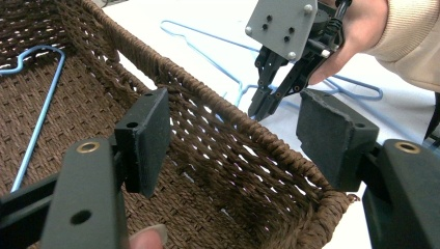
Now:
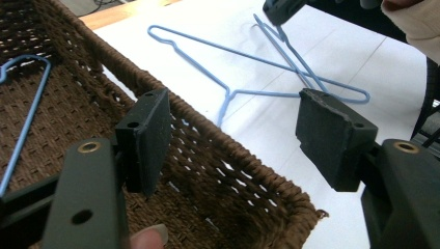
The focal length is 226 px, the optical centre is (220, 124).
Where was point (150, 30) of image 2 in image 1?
[162, 24]
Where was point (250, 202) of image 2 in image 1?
[273, 189]
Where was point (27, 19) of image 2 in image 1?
[44, 9]
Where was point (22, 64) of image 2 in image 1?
[37, 55]
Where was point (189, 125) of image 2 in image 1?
[212, 111]
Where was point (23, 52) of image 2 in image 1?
[38, 42]
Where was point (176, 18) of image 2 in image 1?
[188, 13]
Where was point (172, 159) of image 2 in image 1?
[191, 147]
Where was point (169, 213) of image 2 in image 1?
[185, 202]
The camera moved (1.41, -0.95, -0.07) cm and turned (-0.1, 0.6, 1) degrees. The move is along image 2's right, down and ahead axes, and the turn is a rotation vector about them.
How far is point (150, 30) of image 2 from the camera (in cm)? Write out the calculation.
In image 1: (162, 24)
Lens distortion: small
With the camera's turn undone = (162, 24) rotated by (0.1, -0.6, -1) degrees = (158, 24)
Parallax in x = 158 - 150 = 8 px, too small to triangulate
Depth ≈ 41.5 cm
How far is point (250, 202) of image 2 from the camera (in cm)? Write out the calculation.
In image 1: (273, 189)
Lens distortion: small
With the camera's turn undone = (273, 189) rotated by (0.1, -0.6, -1) degrees = (272, 188)
Parallax in x = 272 - 250 = 22 px
Pixels from centre = 272 - 220 = 52 px
Depth = (focal length · move right - pixels from centre · move ahead) / parallax = (226 · 1.41 - 52 · (-0.07)) / 22 = (318.66 - (-3.64)) / 22 = 322.3 / 22 = 14.7 cm
